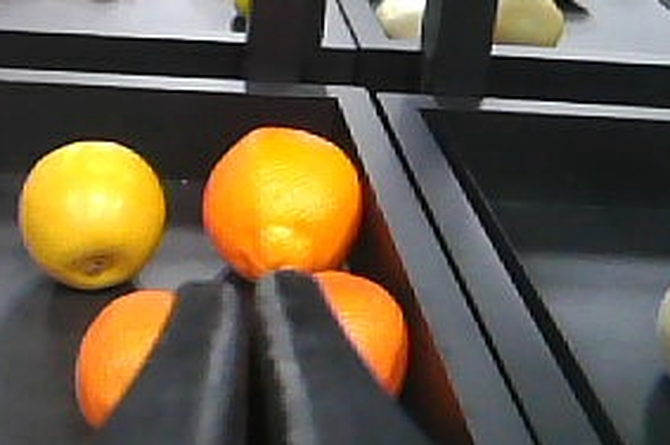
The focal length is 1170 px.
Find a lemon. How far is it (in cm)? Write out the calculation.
Location: (93, 209)
Edges: (93, 140), (93, 287)
Size in the image = 287 - 140 = 147 px
Physical size ≈ 8.3 cm
Distance = focal length · physical size / size in the image = 1170 · 8.3 / 147 = 66.1 cm
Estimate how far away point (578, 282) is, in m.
0.739
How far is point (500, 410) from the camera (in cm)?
48.8
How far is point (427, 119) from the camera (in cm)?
81.7
